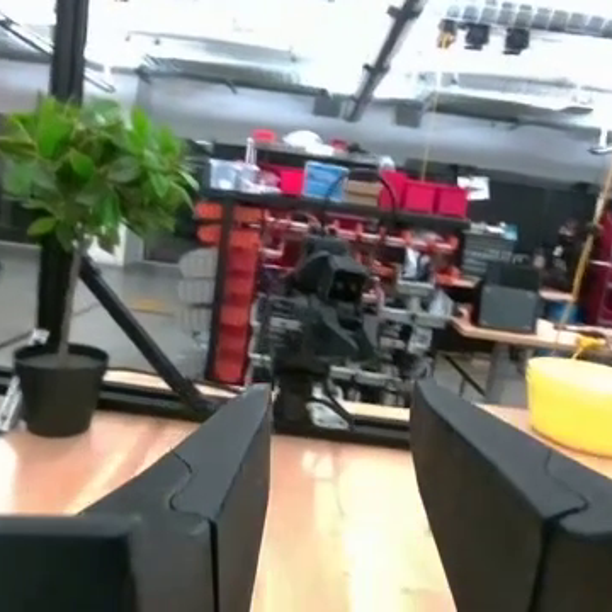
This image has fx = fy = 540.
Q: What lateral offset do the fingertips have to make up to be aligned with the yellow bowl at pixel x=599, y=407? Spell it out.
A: right twenty-five centimetres
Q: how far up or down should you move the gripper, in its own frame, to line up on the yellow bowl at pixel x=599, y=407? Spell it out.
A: down eighteen centimetres
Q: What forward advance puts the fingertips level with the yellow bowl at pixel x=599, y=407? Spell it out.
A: thirty centimetres
